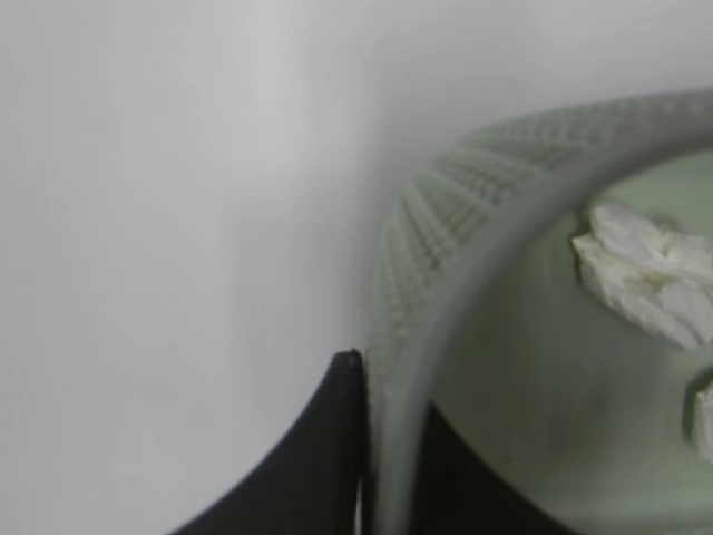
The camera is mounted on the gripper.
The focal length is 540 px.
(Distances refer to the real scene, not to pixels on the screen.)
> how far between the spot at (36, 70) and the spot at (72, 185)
Approx. 46mm.
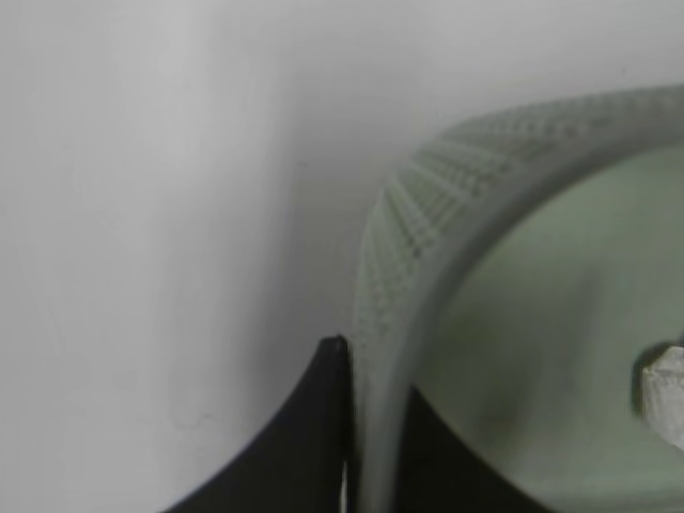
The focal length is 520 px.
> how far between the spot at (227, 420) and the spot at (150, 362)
Approx. 46mm.
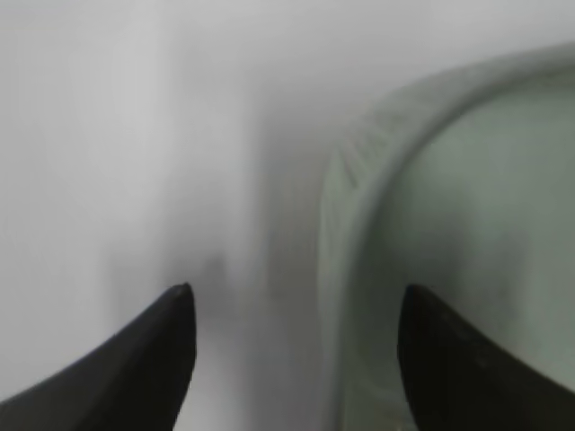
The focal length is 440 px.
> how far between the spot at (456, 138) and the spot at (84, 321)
Approx. 150mm.
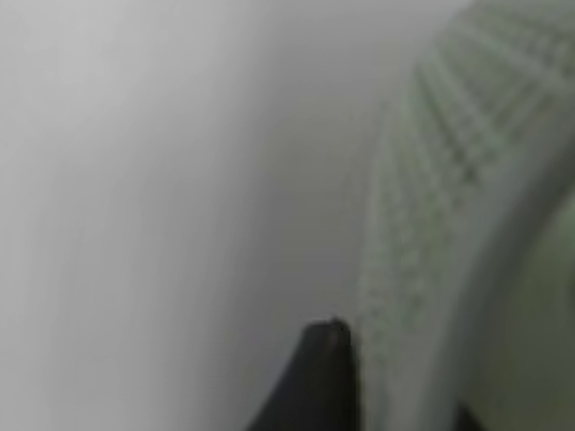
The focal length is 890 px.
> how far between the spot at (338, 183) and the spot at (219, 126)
Approx. 33mm.
